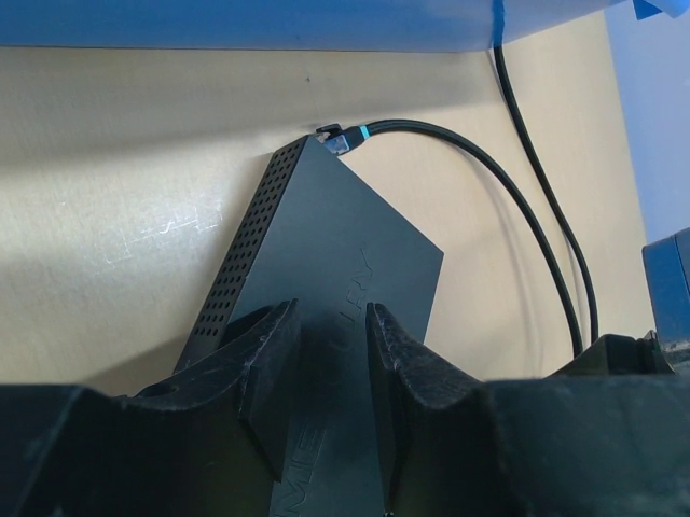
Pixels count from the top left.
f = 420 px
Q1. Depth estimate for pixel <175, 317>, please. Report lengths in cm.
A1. 14.8

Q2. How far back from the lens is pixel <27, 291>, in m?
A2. 0.120

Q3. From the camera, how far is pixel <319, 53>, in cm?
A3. 20.8

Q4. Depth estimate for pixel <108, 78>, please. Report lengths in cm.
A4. 14.0

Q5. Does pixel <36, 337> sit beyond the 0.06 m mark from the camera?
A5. Yes

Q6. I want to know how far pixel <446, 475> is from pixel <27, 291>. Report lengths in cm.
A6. 13.0

